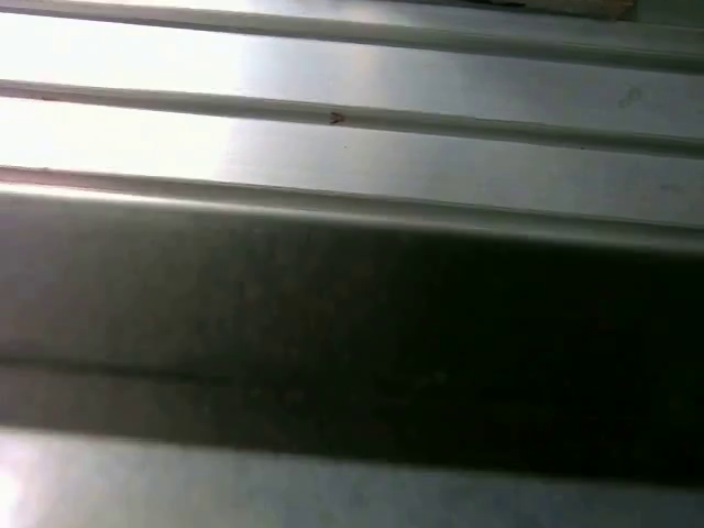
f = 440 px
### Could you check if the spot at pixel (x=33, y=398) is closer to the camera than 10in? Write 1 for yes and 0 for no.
1

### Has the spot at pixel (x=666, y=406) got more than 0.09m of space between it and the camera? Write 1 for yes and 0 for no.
1

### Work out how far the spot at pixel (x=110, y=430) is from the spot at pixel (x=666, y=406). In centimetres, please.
about 24.5cm

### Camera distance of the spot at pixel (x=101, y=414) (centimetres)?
about 19.0cm

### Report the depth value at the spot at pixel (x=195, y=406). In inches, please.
about 7.5in

